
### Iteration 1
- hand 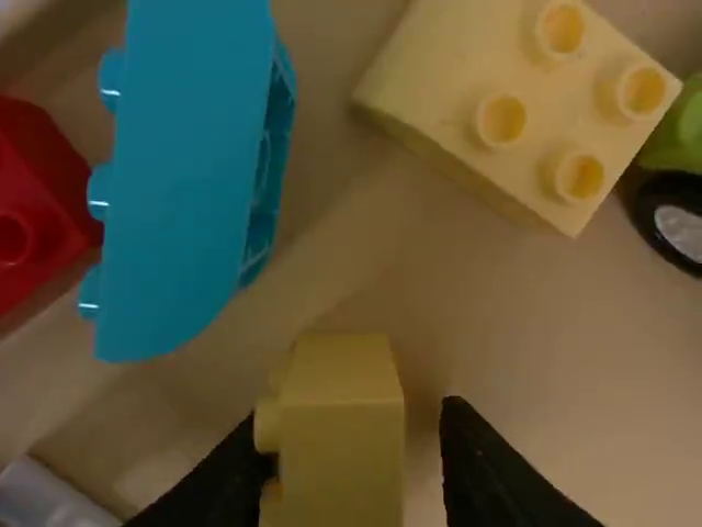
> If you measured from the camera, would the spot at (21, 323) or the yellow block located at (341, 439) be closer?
the yellow block located at (341, 439)

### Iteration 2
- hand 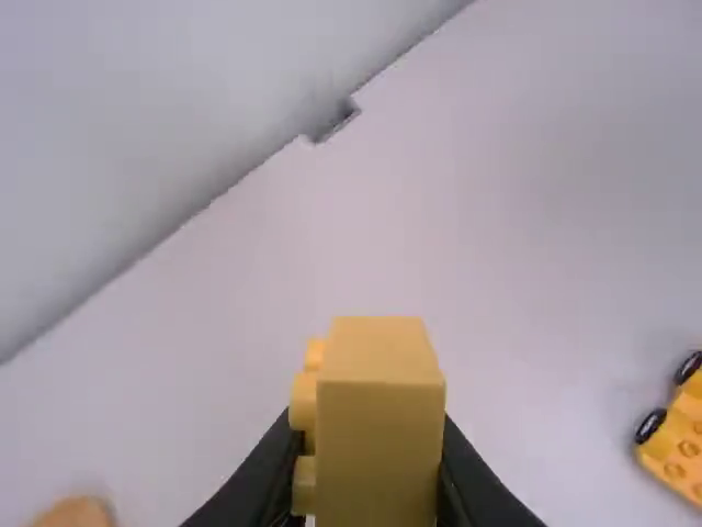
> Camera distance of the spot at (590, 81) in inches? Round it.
approximately 16 inches

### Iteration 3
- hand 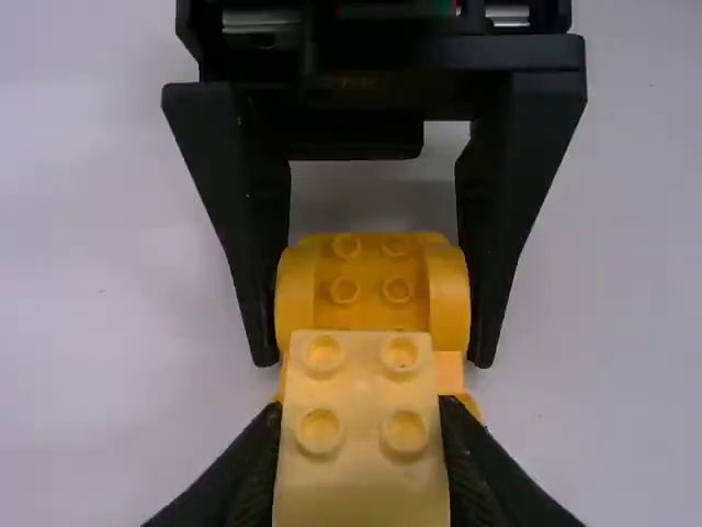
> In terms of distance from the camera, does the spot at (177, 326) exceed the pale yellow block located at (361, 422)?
yes
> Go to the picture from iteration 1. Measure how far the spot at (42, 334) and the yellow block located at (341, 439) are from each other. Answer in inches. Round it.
approximately 3 inches
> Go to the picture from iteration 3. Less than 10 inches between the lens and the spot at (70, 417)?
yes

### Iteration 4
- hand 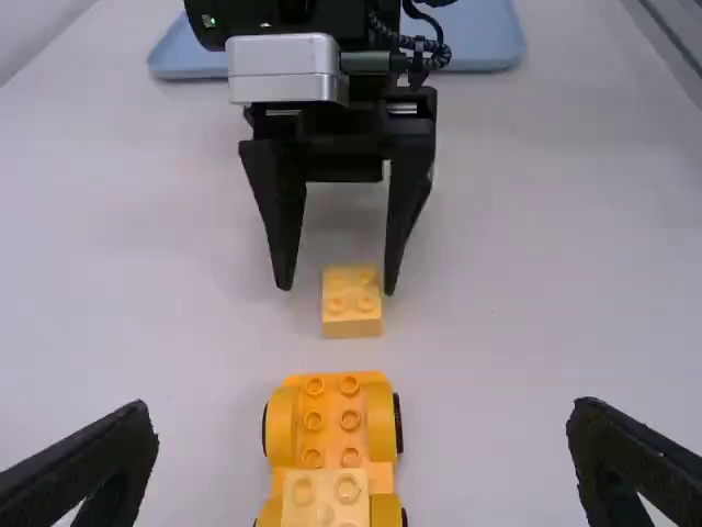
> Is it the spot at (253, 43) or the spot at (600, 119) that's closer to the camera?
the spot at (253, 43)
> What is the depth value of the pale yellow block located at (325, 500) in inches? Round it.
approximately 6 inches

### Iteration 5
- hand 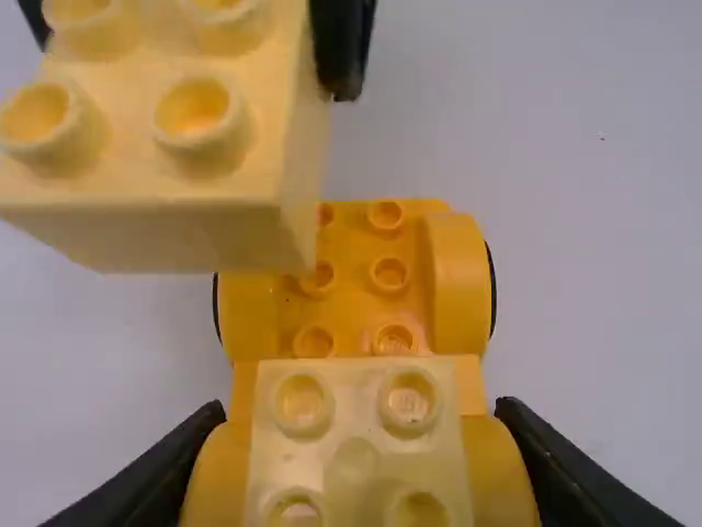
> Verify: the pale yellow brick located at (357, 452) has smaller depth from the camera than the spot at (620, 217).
yes

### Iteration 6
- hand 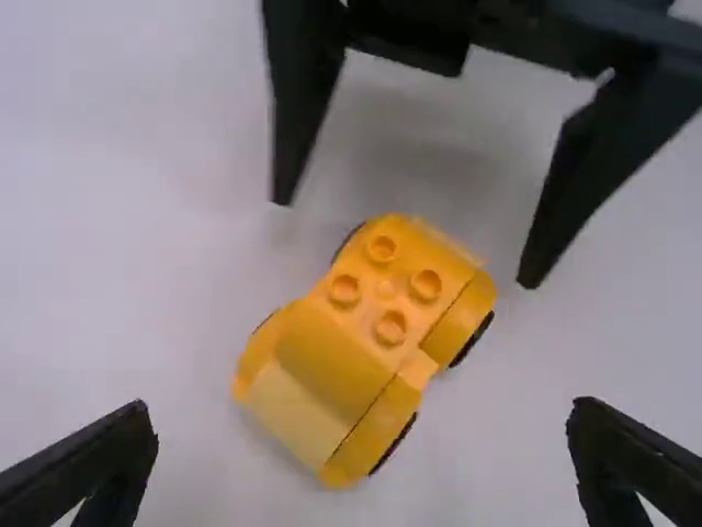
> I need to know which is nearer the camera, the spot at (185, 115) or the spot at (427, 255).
the spot at (427, 255)
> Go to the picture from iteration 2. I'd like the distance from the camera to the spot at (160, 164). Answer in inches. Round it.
approximately 16 inches
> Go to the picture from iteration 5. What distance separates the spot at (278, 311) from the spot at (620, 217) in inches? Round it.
approximately 4 inches
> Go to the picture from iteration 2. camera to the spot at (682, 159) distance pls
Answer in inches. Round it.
approximately 14 inches
